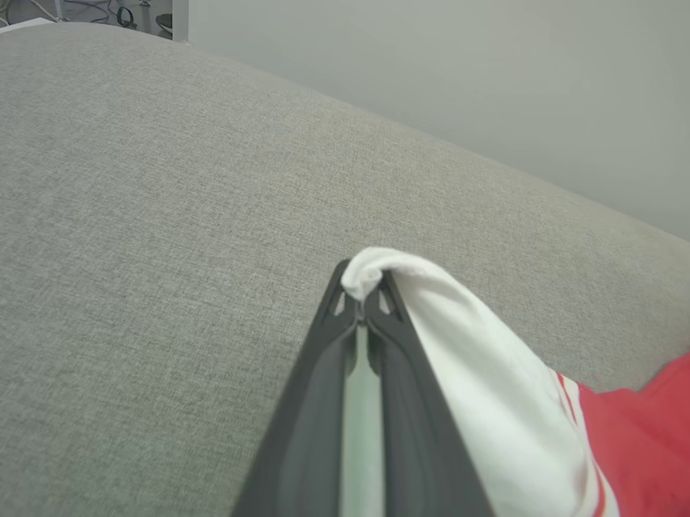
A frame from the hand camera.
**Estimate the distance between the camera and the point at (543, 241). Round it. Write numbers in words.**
twenty-nine centimetres

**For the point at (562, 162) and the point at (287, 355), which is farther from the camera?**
the point at (562, 162)

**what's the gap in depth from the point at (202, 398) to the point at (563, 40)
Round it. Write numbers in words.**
thirty-three centimetres

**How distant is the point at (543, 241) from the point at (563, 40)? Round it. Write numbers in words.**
thirty-eight centimetres

